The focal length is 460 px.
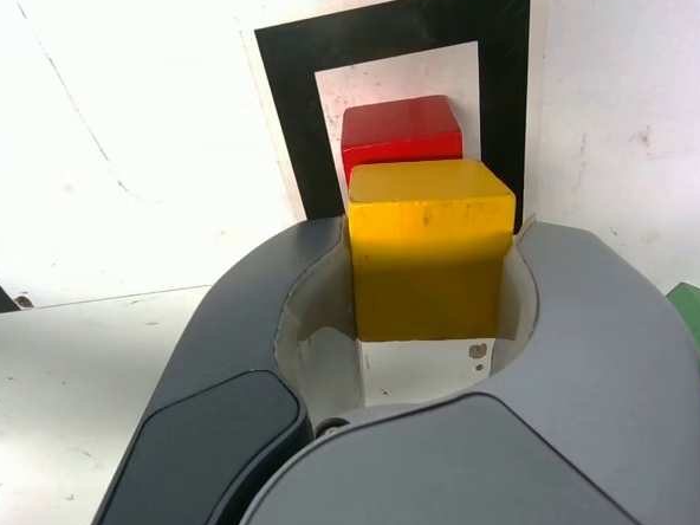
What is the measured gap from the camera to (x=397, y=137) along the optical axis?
0.486ft

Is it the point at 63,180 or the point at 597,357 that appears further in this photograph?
the point at 63,180

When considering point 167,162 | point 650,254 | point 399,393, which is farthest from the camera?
point 399,393

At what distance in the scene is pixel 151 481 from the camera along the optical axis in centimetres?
6.1

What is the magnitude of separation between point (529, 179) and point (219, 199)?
0.450 feet

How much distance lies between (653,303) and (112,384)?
0.299 meters

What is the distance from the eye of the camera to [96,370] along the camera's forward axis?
28.0cm

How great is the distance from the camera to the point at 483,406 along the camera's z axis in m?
0.062

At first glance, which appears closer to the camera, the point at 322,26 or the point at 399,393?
the point at 322,26

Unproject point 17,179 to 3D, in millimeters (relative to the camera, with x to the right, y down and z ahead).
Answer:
(-148, -37, 203)

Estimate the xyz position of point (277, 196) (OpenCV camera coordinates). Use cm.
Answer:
(-3.3, -2.9, 20.7)

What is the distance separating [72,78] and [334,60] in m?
0.102

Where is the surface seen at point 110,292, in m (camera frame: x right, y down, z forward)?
(-0.126, 0.016, 0.242)

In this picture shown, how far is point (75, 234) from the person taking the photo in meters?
0.220

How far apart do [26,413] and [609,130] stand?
37.8 cm

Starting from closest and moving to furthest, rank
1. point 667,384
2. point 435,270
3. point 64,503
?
point 667,384 → point 435,270 → point 64,503

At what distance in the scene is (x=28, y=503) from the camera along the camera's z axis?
0.381 metres

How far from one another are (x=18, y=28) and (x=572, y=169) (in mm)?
223

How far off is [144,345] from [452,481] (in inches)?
9.86

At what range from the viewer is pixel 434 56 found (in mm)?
171

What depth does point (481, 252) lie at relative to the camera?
109mm

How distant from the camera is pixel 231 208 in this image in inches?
8.30

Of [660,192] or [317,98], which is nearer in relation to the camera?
[317,98]
